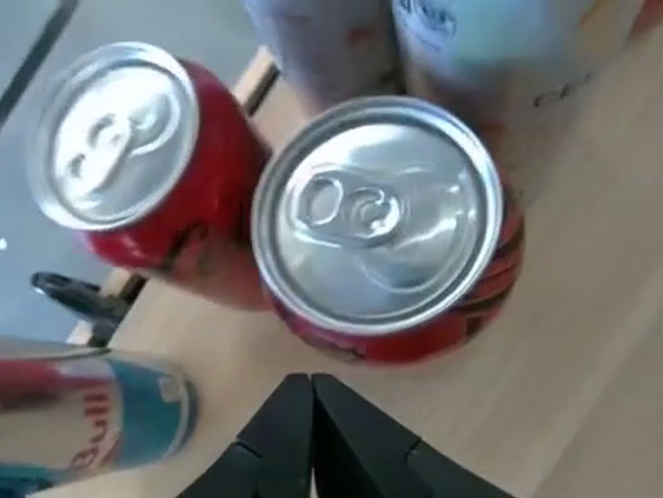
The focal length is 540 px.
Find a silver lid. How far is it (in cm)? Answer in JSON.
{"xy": [379, 201], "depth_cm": 11.4}
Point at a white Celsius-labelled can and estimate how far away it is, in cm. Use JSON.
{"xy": [328, 35], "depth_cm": 16.4}
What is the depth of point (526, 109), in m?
0.140
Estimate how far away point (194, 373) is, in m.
0.259
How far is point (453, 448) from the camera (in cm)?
21.7
